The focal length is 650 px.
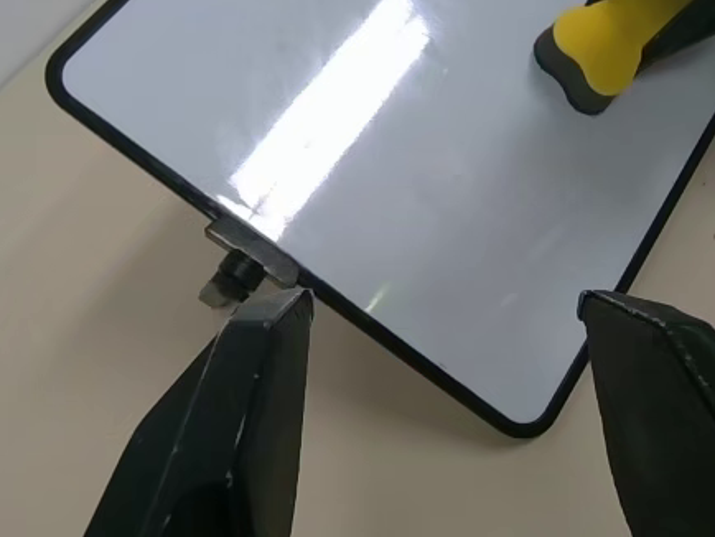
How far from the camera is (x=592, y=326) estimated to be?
10.3cm

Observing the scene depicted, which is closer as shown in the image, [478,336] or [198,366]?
[198,366]

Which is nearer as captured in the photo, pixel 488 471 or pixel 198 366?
pixel 198 366

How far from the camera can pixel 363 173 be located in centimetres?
20.3

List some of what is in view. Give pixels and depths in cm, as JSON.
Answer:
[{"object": "glossy whiteboard", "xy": [363, 154], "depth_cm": 20.4}]

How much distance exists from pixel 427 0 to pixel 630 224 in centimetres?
10.4

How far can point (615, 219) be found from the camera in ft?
0.71

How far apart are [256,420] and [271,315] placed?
18 mm

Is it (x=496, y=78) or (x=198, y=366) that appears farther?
(x=496, y=78)

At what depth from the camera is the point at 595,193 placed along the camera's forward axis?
21.6 cm

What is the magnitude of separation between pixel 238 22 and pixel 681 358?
6.84 inches

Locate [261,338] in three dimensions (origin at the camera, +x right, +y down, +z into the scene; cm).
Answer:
(-1.1, 0.8, 7.6)

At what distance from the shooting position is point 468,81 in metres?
0.22

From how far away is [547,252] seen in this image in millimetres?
209

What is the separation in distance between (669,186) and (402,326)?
0.357 feet

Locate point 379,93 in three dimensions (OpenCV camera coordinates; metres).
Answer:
(0.007, -0.057, 0.209)

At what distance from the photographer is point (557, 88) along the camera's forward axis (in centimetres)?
22.2

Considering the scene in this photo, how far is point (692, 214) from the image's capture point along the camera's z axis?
0.22 metres
